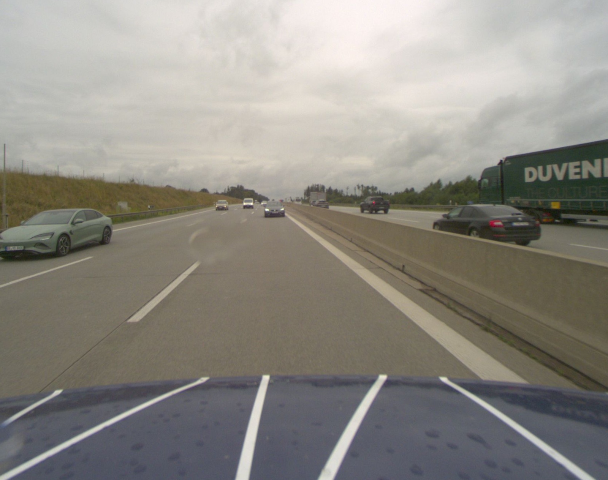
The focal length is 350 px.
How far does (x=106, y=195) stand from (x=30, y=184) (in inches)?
450

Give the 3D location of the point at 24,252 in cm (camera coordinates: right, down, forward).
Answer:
(-818, 38, 931)

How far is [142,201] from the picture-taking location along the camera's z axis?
45.7 m

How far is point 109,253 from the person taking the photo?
36.2 feet

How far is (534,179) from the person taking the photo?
68.5ft

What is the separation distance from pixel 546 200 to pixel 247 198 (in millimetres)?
49929

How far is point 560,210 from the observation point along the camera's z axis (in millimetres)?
20352

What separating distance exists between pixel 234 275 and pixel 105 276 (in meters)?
3.11

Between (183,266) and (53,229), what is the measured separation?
509 cm

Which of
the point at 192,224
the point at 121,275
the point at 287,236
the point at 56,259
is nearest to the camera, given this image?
the point at 121,275

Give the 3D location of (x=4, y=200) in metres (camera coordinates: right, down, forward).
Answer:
(-20.00, -2.58, 20.69)

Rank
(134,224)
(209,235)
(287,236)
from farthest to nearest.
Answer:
1. (134,224)
2. (209,235)
3. (287,236)

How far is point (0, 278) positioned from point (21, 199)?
802 inches

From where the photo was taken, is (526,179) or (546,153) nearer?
(546,153)

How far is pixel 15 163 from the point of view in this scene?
24973 millimetres

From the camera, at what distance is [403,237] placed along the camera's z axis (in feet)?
25.5

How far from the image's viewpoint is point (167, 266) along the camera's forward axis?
8931 millimetres

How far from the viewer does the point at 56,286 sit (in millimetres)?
6893

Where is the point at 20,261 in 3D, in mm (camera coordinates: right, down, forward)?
(-8819, 693, 9899)

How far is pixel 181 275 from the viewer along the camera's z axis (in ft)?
25.8

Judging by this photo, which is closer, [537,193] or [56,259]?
[56,259]

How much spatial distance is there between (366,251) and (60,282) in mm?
7836

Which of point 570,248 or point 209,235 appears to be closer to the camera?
point 570,248
